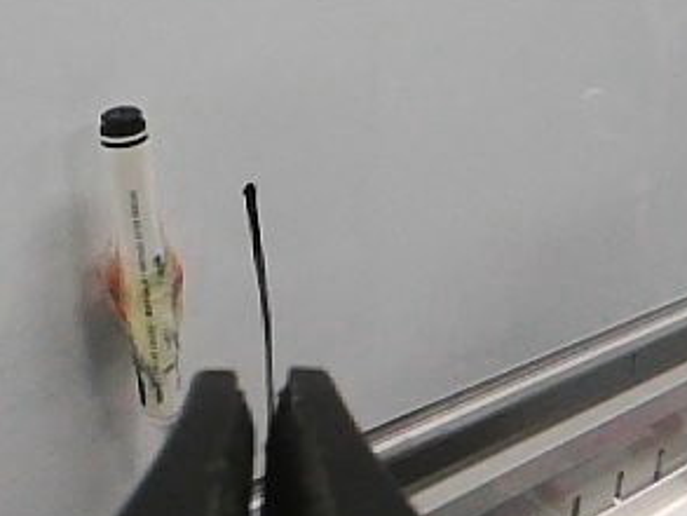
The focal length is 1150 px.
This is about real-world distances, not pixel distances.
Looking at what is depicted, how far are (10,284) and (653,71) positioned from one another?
339 mm

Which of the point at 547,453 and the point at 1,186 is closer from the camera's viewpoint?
the point at 1,186

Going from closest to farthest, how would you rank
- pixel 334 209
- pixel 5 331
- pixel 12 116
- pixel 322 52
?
pixel 12 116 → pixel 5 331 → pixel 322 52 → pixel 334 209

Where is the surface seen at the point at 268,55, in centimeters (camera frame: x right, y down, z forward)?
(-2.6, -7.1, 40.2)

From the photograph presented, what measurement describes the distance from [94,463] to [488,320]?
0.206 meters

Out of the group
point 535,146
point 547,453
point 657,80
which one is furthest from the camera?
point 547,453

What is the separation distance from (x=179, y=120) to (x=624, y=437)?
386 millimetres

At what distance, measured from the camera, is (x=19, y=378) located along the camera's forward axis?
381mm

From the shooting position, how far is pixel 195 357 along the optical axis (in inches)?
16.99

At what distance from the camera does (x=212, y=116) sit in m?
0.396

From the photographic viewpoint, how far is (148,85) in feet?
1.226

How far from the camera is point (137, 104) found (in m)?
0.373

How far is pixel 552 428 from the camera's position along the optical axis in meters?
0.630

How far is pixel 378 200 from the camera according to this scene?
1.532 ft

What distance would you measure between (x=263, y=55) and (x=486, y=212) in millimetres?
155

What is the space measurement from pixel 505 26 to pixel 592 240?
0.141 metres

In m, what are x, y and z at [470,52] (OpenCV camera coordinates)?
(0.052, -0.084, 0.473)

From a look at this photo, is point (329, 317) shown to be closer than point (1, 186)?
No

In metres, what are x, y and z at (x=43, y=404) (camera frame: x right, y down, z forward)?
(-0.101, 0.049, 0.391)

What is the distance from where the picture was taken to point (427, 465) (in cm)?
56.4

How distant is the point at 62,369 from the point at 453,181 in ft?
0.618

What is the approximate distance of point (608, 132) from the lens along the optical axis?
1.833 feet
